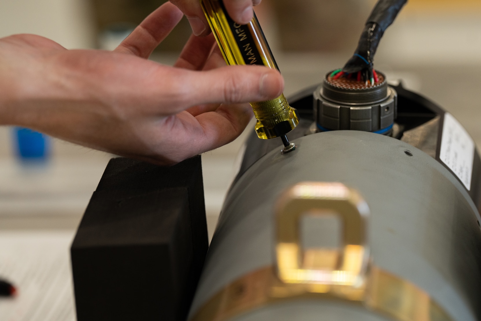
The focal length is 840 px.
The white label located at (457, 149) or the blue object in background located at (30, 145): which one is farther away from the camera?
the blue object in background

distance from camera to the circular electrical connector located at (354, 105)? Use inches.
18.4 in

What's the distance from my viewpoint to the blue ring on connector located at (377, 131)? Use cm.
47.2 cm

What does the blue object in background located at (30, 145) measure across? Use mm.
37 mm

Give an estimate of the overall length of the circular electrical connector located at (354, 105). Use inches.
1.8 in

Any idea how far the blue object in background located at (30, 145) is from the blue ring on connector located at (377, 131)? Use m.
0.576 m

